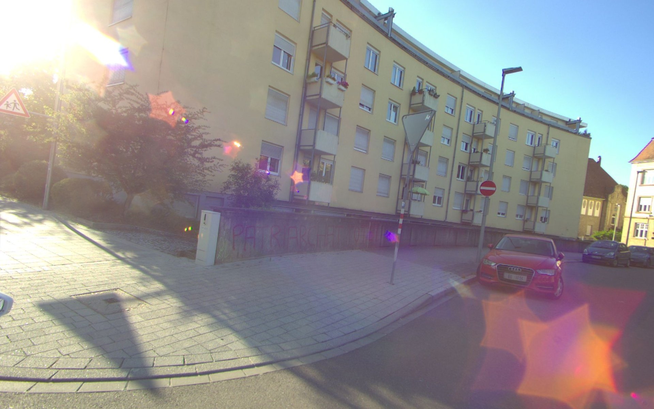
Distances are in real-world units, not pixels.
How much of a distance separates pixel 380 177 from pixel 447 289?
62.6ft

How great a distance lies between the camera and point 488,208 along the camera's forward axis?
1415 inches

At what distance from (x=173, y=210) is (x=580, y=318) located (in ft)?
45.4

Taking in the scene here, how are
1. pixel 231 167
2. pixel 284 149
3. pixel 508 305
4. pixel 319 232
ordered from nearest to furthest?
1. pixel 508 305
2. pixel 319 232
3. pixel 231 167
4. pixel 284 149

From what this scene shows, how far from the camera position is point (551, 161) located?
4019 centimetres

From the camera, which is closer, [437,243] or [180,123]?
[180,123]

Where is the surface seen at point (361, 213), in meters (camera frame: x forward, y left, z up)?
(24.54, -2.42, 0.05)

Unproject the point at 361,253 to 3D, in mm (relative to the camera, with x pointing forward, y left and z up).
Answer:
(10349, -1023, -1185)

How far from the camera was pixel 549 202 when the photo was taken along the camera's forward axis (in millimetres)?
40579

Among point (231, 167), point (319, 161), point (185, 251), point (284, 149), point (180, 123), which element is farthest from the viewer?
point (319, 161)

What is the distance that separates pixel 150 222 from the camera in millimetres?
11516

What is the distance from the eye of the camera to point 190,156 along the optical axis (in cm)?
1435

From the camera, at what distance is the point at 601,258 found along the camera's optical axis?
821 inches

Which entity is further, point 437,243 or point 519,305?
point 437,243

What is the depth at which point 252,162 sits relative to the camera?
17070 millimetres

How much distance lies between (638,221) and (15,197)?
233 feet

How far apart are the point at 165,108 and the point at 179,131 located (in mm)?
1524

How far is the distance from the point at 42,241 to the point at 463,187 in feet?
107

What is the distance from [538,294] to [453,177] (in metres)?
24.7

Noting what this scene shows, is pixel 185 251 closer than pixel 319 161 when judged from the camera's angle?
Yes

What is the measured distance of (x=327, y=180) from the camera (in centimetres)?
2005

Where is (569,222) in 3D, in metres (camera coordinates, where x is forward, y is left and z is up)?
(42.10, -30.12, -1.10)

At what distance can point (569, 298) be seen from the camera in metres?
8.56
